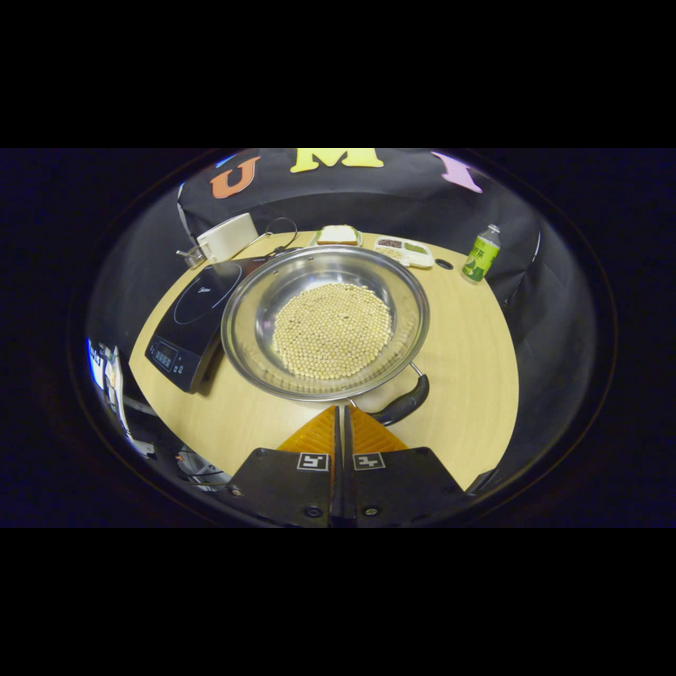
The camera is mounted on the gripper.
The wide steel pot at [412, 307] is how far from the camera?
19.0cm
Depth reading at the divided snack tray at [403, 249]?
37.2cm
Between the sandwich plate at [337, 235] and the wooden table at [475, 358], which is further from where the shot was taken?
the sandwich plate
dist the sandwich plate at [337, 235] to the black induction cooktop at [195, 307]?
40.1cm
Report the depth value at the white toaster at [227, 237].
36.3cm
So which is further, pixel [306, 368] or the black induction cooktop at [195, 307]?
the black induction cooktop at [195, 307]
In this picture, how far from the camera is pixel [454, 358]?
21.9cm
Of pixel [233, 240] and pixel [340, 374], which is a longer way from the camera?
pixel [233, 240]
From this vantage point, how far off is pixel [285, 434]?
17.8cm
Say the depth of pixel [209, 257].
37.4cm
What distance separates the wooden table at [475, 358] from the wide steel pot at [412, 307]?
15.8cm
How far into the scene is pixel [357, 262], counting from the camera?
23.4cm
